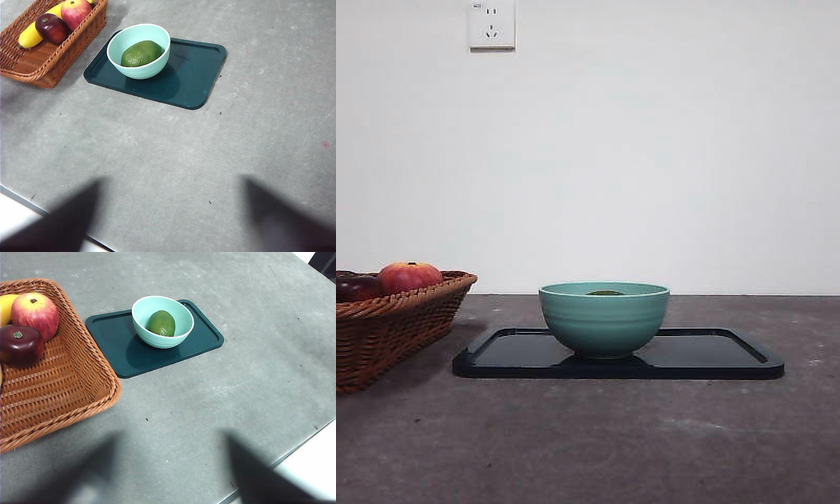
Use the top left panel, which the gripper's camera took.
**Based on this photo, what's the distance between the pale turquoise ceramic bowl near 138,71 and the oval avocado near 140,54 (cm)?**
4.6 centimeters.

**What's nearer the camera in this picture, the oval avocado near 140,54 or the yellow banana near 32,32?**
The oval avocado.

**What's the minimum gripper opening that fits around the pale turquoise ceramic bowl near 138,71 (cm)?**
11.6 centimeters.

